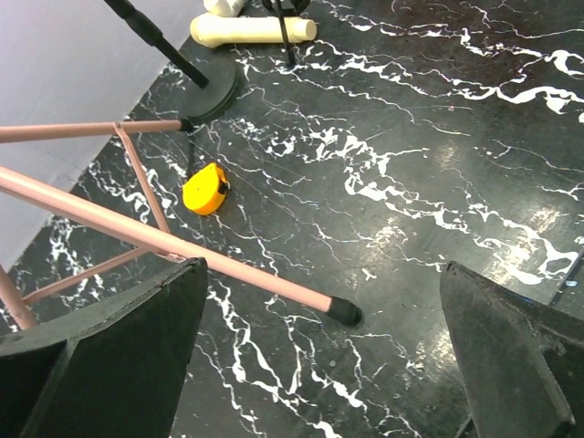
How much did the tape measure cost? Can't tell from the photo.
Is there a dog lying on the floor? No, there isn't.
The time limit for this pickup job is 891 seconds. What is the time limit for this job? 891 seconds.
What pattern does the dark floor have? White marble-like veins.
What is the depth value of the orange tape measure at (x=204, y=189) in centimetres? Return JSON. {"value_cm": 48.5}
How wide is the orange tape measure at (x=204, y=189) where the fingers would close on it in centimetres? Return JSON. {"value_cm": 6.0}
